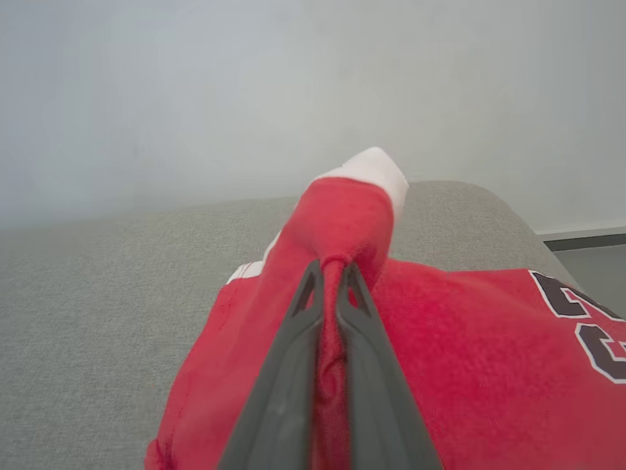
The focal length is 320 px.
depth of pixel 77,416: 17 centimeters
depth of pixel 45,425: 17 centimeters
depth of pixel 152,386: 18 centimeters
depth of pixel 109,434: 17 centimeters
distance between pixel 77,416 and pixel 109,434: 2 centimeters
